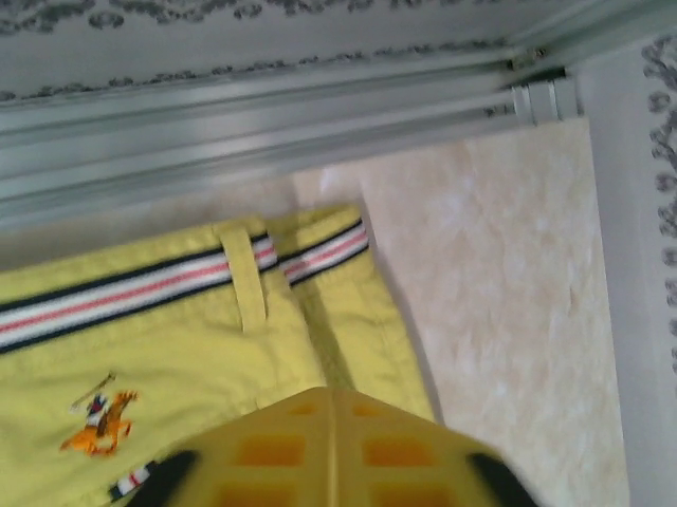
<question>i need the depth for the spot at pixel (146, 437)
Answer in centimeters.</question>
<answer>roughly 18.1 centimeters</answer>
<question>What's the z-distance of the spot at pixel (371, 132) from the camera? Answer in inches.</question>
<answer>roughly 10.7 inches</answer>
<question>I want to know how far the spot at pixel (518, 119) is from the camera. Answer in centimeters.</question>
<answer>roughly 31.6 centimeters</answer>
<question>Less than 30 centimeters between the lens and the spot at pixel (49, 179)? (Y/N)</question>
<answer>Y</answer>
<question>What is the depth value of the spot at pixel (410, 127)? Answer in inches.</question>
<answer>roughly 11.2 inches</answer>
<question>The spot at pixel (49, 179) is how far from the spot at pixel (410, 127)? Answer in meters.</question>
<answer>roughly 0.215 meters</answer>
